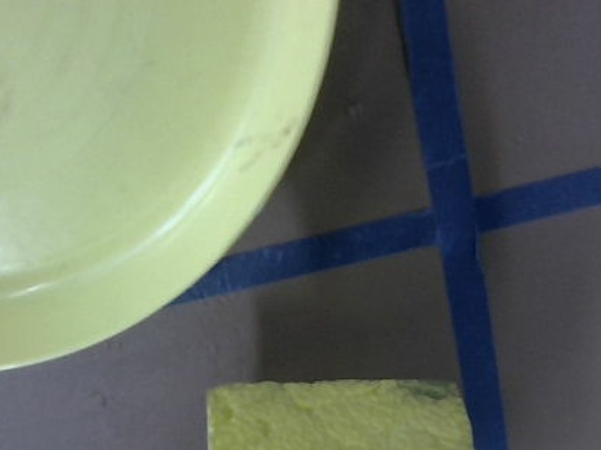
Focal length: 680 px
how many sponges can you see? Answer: There is one sponge in view.
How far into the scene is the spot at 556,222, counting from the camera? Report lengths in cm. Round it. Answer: 17 cm
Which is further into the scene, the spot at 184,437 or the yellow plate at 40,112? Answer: The spot at 184,437
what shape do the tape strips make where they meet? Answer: They form a cross.
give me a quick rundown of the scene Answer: A yellow-green plate fills the upper left, partly out of frame, and a yellow sponge is cut off at the bottom edge. They're on a dull grey-brown surface marked with strips of blue tape.
